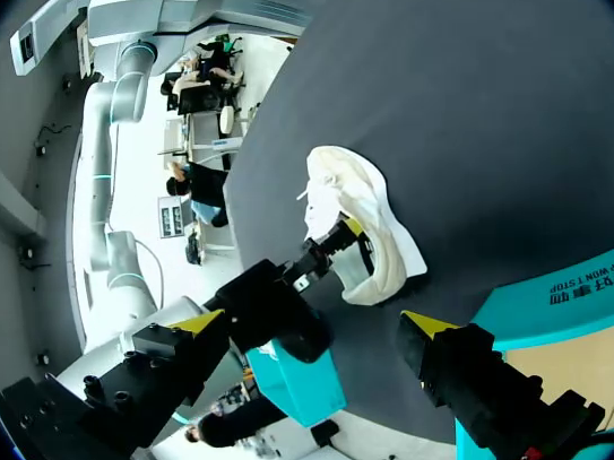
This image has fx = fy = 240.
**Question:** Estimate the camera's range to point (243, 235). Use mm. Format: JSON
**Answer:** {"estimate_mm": 1009}

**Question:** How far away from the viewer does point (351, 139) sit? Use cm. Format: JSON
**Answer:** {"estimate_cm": 40.1}

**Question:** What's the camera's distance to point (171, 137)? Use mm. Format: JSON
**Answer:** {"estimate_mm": 3339}

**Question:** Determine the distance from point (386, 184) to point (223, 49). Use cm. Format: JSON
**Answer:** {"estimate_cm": 460.3}

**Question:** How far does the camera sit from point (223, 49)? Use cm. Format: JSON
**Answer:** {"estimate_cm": 322.1}

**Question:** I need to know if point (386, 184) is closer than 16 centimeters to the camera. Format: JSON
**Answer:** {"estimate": false}

